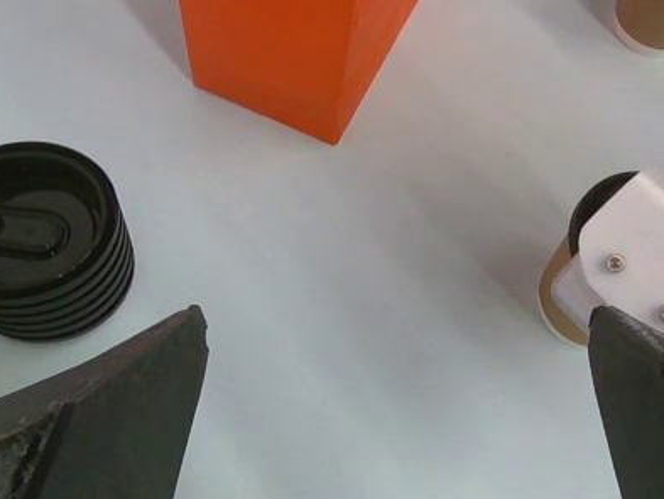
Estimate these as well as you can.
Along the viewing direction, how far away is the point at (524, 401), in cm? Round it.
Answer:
The depth is 39 centimetres.
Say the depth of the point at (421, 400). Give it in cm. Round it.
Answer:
That's 39 centimetres.
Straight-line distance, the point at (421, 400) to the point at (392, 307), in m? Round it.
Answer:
My estimate is 0.06 metres.
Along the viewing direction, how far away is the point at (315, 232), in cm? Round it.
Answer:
Maybe 43 centimetres.
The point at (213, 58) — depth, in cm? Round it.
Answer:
43 centimetres or so.
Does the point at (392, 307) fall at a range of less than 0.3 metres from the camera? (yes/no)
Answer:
no
